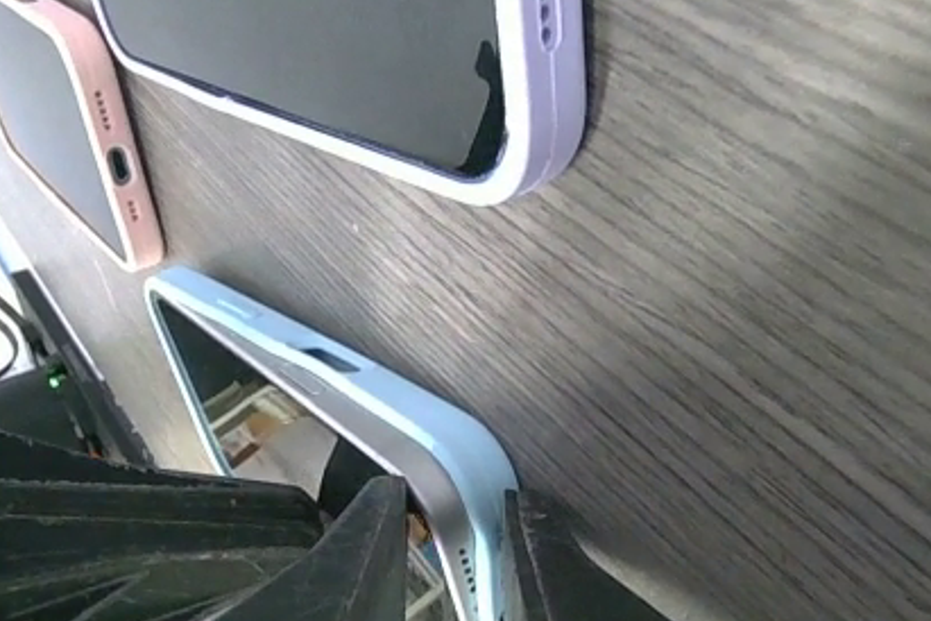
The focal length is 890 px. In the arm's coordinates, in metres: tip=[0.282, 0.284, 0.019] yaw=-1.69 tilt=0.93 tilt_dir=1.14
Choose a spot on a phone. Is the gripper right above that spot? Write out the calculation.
Phone: at (44, 57)
Where the gripper would land: (455, 502)
Gap right in the image: about -0.192 m
Gap up in the image: about 0.033 m
Image right, in the arm's axes = (cos(yaw), sin(yaw)) = (cos(-1.69), sin(-1.69)) = (-0.119, -0.993)
Image up, in the arm's axes = (-sin(yaw), cos(yaw)) = (0.993, -0.119)
Move = gap right * image right + gap up * image up = -0.192 * (-0.119, -0.993) + 0.033 * (0.993, -0.119) = (0.056, 0.187) m
Target = tip + move = (0.282, 0.284) + (0.056, 0.187) = (0.338, 0.471) m
Length of the move = sqrt(0.056^2 + 0.187^2) = 0.195 m
Lined up (within 0.02 m)? 0.195 >= 0.02, so no
